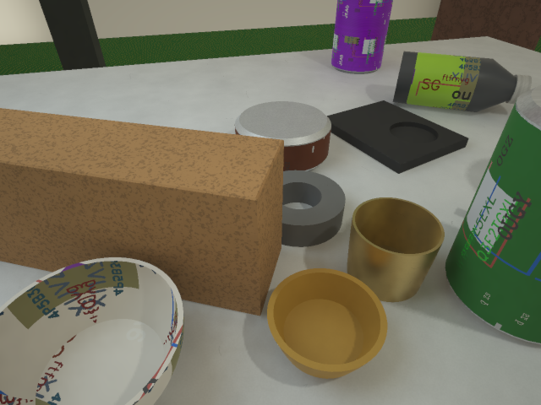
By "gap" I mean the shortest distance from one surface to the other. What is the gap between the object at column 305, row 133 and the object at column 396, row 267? 9.1 centimeters.
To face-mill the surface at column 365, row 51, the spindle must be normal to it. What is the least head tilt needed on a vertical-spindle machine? 90 degrees.
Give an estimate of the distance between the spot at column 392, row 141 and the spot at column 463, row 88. 12.0 centimeters.
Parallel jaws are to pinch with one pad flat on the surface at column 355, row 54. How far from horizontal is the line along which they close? 0 degrees.
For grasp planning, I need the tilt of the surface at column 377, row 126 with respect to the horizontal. 0 degrees.
